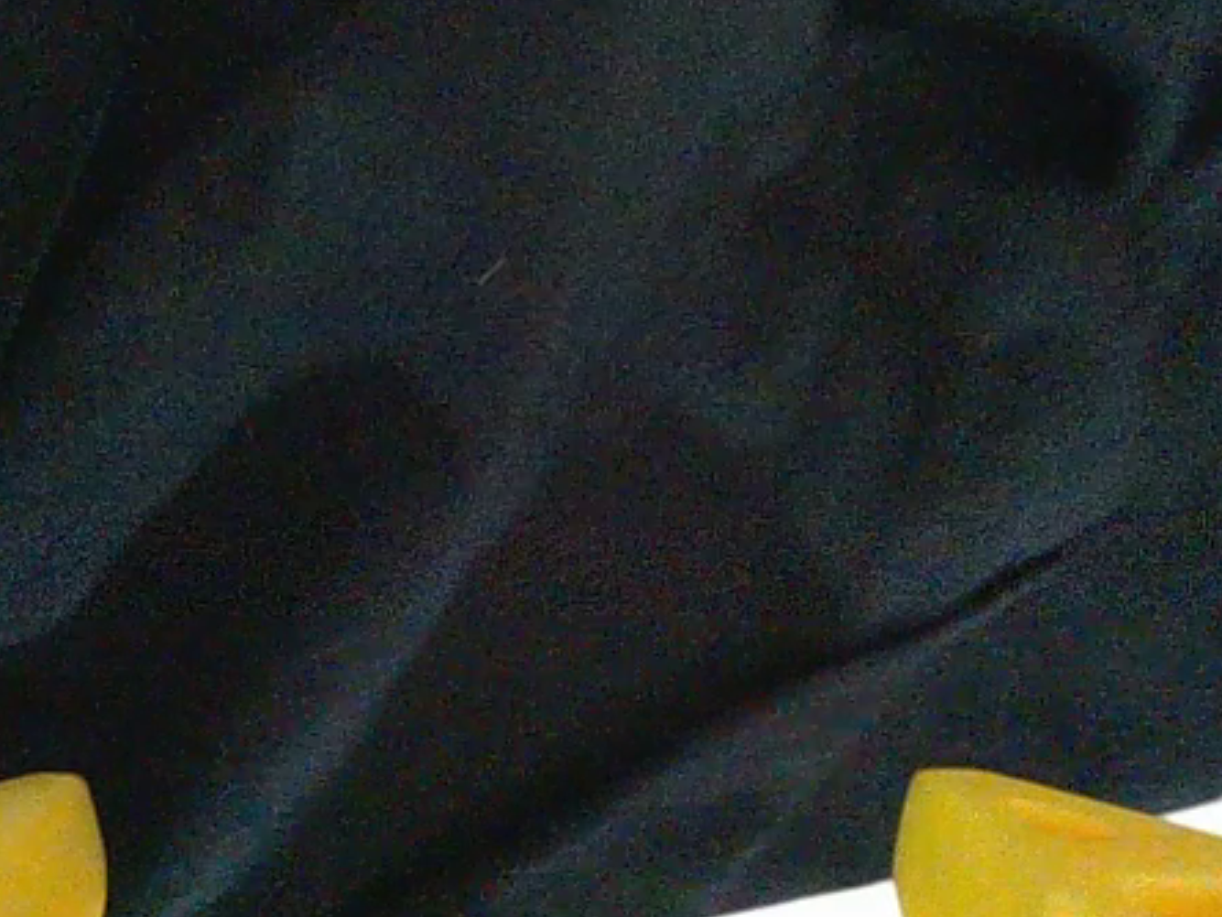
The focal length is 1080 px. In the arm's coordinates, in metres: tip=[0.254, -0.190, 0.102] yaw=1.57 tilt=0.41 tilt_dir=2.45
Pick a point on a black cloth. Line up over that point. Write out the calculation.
Black cloth: at (295, 407)
Where the gripper would land: (379, 613)
Offset right in the image ~ -0.011 m
Offset up in the image ~ 0.031 m
Image right, in the arm's axes = (cos(yaw), sin(yaw)) = (cos(1.57), sin(1.57)) = (0.001, 1.000)
Image up, in the arm's axes = (-sin(yaw), cos(yaw)) = (-1.000, 0.001)
Move = offset right * image right + offset up * image up = -0.011 * (0.001, 1.000) + 0.031 * (-1.000, 0.001) = (-0.031, -0.011) m
Target = tip + move = (0.254, -0.190) + (-0.031, -0.011) = (0.223, -0.201) m
Length of the move = sqrt((-0.031)**2 + (-0.011)**2) = 0.033 m
Lined up before moving (within 0.02 m)? 0.033 >= 0.02, so no
